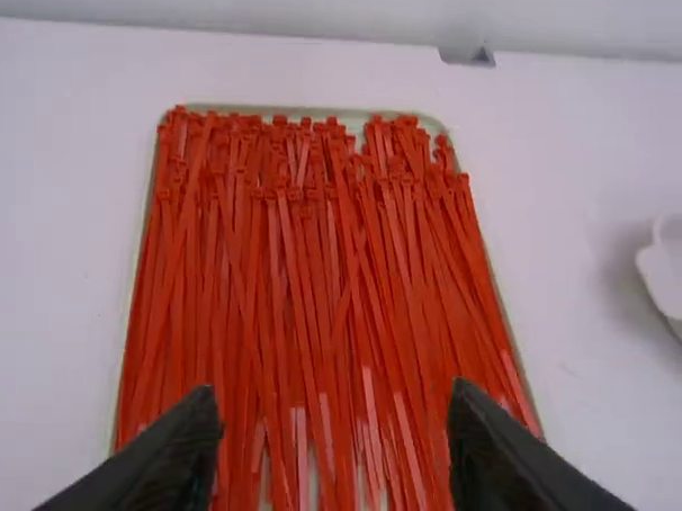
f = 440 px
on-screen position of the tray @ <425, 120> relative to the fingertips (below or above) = above
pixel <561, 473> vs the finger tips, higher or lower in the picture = lower
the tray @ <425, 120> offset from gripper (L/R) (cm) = right 9.0
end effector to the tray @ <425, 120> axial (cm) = 36.2
